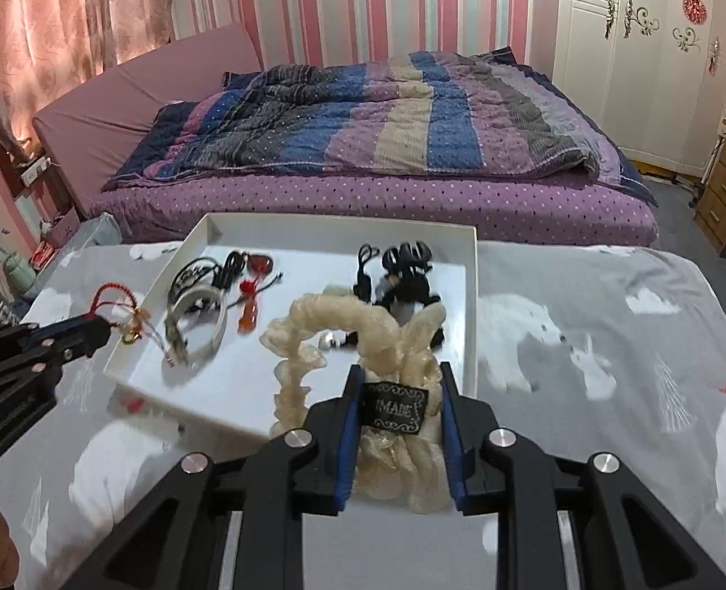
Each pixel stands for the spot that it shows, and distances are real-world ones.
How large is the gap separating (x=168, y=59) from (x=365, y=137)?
1502 mm

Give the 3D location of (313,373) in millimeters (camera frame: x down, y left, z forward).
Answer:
(66, 42, 286)

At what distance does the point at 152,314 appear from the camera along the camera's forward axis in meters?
0.328

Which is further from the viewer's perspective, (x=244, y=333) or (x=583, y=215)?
(x=583, y=215)

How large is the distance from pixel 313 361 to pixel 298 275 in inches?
9.50

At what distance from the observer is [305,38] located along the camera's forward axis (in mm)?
2182

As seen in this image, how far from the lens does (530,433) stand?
0.228 metres

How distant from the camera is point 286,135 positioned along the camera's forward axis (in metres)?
1.162

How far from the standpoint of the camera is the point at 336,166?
3.300 ft

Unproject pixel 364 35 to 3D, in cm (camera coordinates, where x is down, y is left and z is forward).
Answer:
(-196.3, 4.3, 211.7)

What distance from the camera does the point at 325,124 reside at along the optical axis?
120.9cm

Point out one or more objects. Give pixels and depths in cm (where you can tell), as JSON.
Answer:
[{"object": "pale bangle", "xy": [202, 332]}, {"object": "cream scrunchie", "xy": [340, 326]}, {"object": "grey blanket", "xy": [595, 420], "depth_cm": 22.1}]

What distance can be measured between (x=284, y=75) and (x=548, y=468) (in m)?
1.918

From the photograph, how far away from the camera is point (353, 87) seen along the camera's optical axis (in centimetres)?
138.6

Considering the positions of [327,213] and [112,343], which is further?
[327,213]

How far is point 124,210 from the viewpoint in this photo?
112.7 cm

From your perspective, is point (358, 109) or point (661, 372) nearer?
point (661, 372)

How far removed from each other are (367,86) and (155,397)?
1.562 meters
